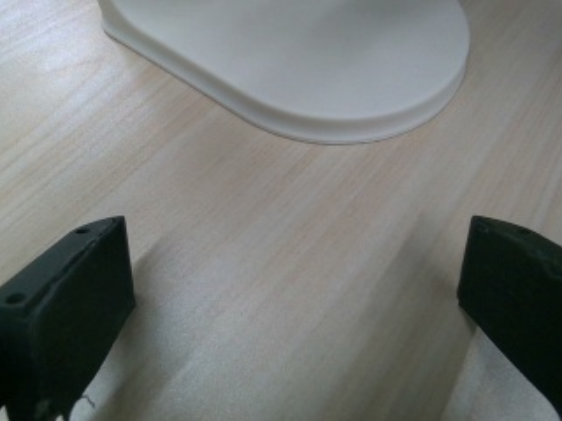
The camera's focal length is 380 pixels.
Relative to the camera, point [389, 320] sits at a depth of 10.0 cm.
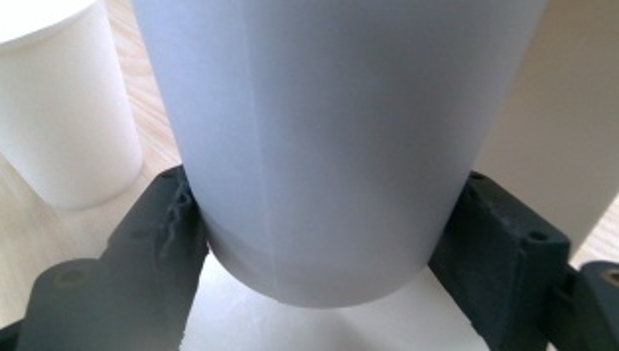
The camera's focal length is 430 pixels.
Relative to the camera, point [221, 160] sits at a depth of 6.2 cm.
